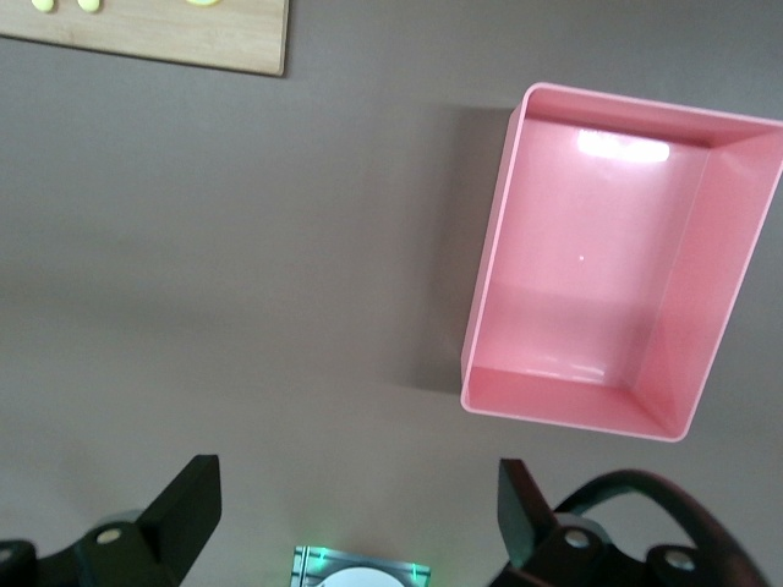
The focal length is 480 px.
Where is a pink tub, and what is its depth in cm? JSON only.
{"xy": [629, 208], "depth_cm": 52.4}
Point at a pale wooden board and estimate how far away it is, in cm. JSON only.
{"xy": [233, 33], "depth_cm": 48.0}
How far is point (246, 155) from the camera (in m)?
0.524
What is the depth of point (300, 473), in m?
0.632
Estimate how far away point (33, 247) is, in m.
0.560
